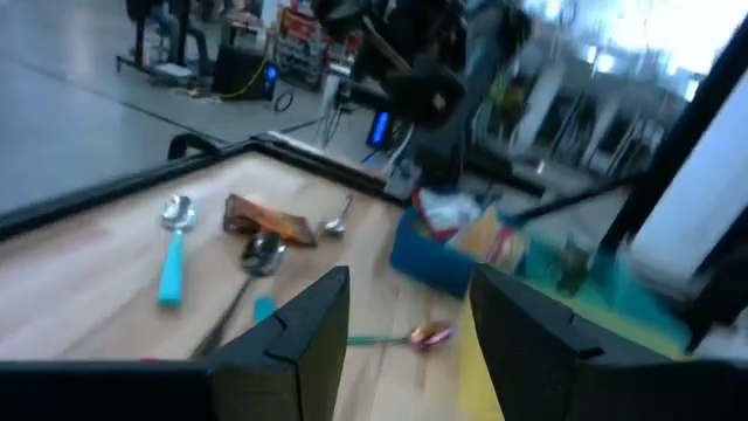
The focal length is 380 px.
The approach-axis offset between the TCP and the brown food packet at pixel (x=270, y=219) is 15 in.
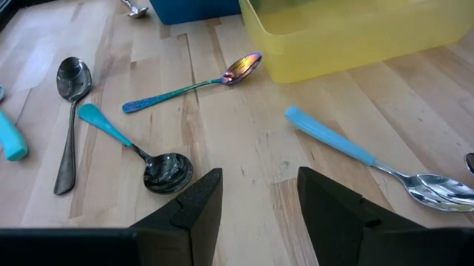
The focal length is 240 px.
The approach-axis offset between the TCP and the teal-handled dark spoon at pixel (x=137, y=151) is 5 in.
